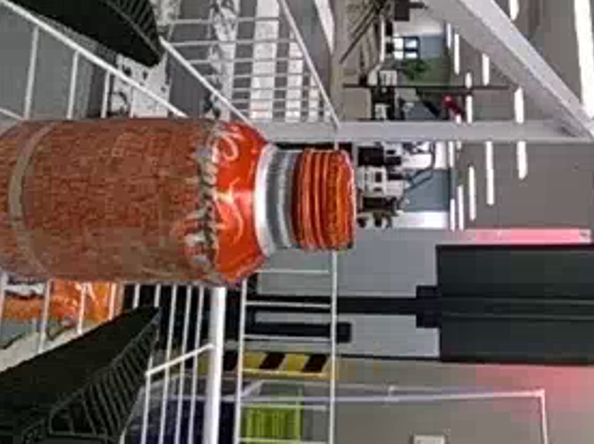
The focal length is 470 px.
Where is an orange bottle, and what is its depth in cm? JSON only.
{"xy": [119, 204], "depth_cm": 15.0}
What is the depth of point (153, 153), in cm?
15.3
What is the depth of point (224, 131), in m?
0.161
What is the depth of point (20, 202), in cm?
15.4
